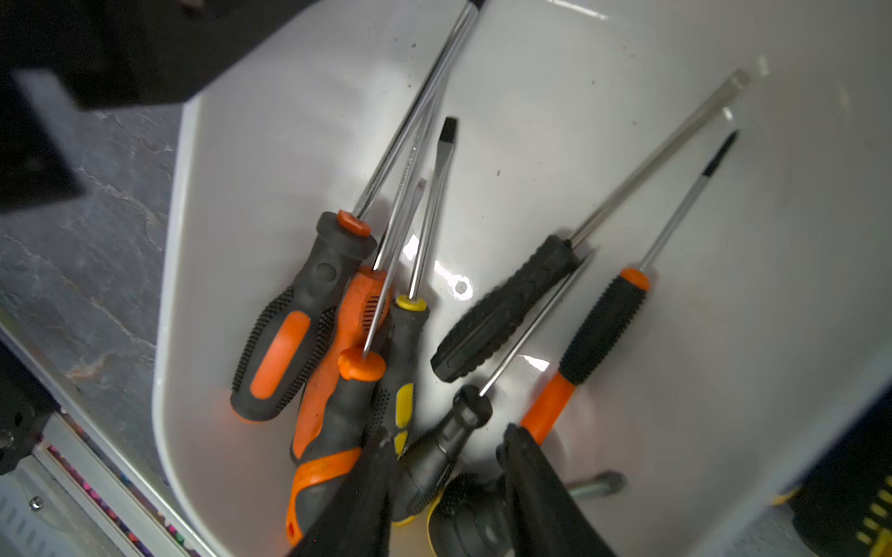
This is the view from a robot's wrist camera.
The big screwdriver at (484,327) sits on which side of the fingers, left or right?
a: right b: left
a
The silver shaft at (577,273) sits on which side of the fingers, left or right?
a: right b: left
a
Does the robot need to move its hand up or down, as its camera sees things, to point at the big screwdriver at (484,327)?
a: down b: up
b
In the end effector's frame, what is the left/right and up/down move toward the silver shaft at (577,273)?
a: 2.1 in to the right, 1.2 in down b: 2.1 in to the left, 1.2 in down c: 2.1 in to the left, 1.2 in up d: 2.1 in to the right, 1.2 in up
d
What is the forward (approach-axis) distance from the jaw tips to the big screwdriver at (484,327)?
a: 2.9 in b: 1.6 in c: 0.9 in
b
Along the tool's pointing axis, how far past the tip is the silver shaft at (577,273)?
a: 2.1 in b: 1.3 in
a
